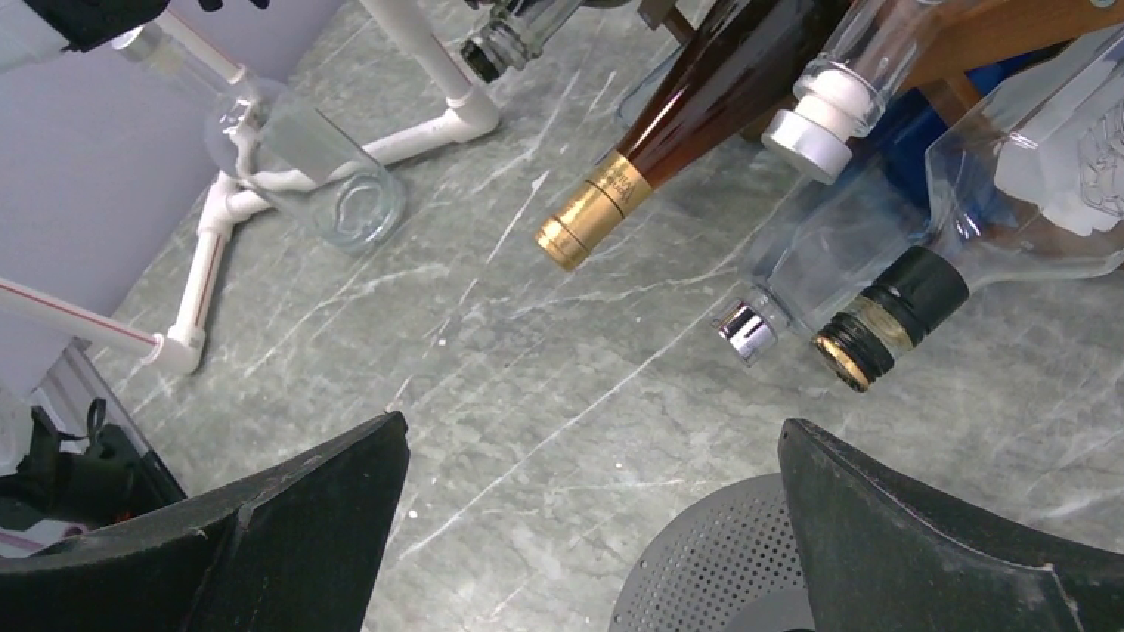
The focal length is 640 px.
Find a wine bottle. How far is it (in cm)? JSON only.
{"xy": [1065, 169], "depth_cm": 21.4}
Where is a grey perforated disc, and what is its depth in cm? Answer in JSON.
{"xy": [714, 597], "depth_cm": 31.1}
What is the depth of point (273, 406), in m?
0.600
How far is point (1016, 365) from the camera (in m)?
0.355
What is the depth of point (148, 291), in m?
0.782
